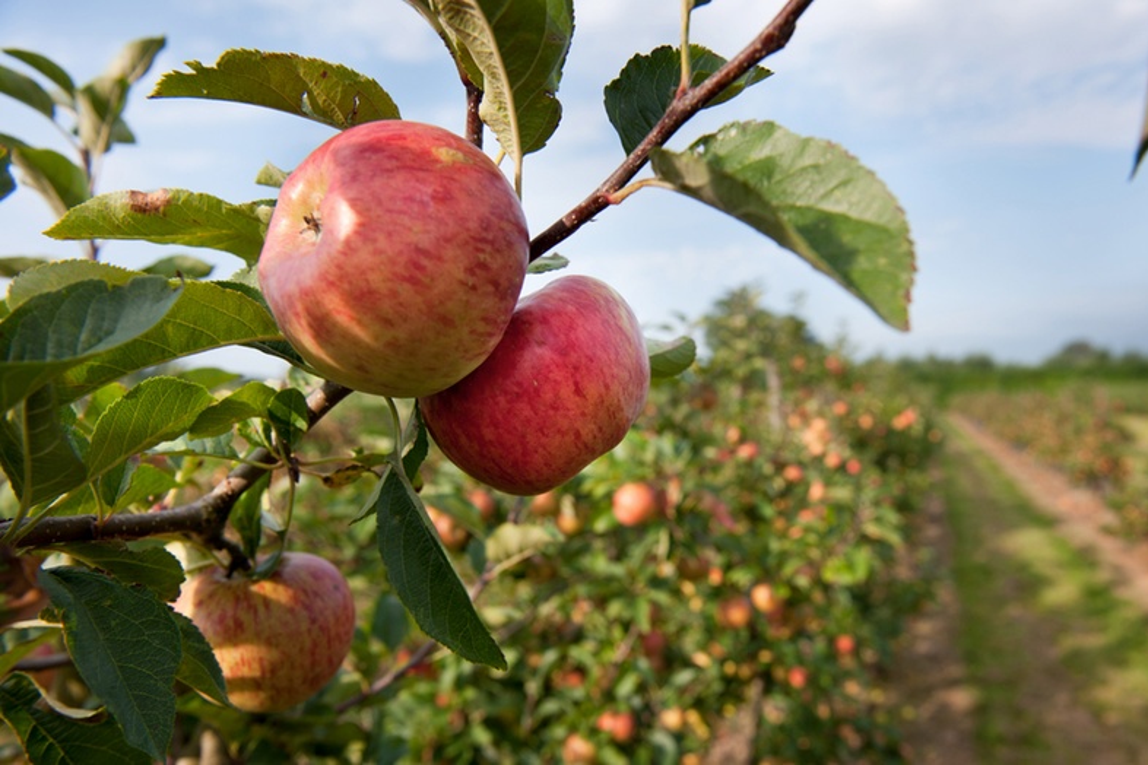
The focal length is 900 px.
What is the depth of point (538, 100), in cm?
28.1
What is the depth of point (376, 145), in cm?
25.9
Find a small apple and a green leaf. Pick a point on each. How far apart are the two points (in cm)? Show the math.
Small apple: pixel (395, 257), depth ≈ 24.4 cm
Green leaf: pixel (805, 205), depth ≈ 21.7 cm
Difference in the image plane ≈ 10.6 cm
Depth difference = 24.4 - 21.7 = 2.7 cm
Distance = √(difference in the image plane² + depth difference²) = √(10.6² + 2.7²) = 10.9 cm
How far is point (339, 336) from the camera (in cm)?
24.9
